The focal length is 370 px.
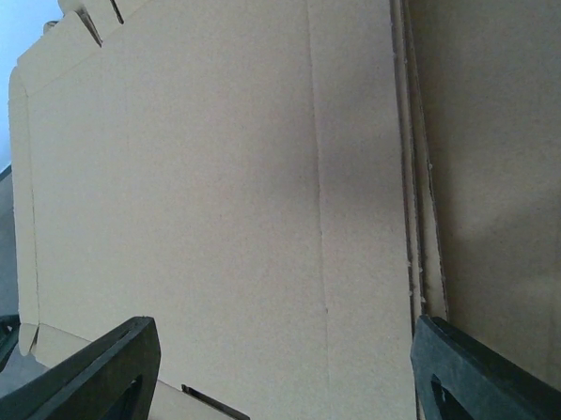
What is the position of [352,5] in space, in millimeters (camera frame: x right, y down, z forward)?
(29, -82, 145)

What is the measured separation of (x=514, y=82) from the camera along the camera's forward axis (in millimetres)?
120

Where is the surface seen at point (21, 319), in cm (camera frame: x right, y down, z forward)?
(-26.4, 11.2, 37.0)

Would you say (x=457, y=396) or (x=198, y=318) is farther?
(x=198, y=318)

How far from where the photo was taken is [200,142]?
209 mm

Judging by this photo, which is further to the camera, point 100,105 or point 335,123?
point 100,105

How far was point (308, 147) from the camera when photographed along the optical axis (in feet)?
0.53

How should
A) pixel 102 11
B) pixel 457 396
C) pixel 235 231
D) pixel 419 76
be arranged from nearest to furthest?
pixel 457 396 → pixel 419 76 → pixel 235 231 → pixel 102 11

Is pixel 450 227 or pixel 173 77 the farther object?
pixel 173 77

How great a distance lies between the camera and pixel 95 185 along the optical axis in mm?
291

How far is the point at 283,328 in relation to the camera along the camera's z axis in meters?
0.18

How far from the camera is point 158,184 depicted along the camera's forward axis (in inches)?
9.34

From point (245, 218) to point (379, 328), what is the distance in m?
0.08

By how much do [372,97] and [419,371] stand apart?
98 millimetres

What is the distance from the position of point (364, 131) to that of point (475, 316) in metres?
0.08

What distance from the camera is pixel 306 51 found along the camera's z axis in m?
0.16

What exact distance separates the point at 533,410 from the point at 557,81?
0.10 m

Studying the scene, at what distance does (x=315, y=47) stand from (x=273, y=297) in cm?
11.7

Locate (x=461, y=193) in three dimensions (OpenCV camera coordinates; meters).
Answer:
(0.065, -0.006, 0.131)

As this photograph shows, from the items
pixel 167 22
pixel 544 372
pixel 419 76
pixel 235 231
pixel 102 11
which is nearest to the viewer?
pixel 544 372

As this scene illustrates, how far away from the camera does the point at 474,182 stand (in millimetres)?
129

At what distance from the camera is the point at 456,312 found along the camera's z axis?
13.1 cm

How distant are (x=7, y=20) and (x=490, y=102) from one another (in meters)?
0.34
